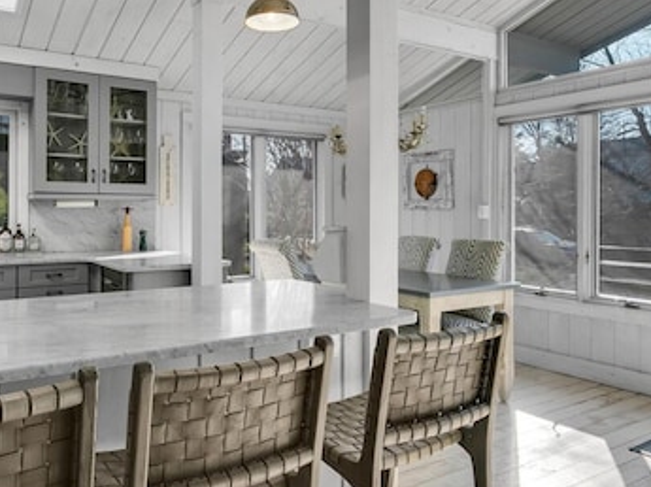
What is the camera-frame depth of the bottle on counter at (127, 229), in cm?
509.0
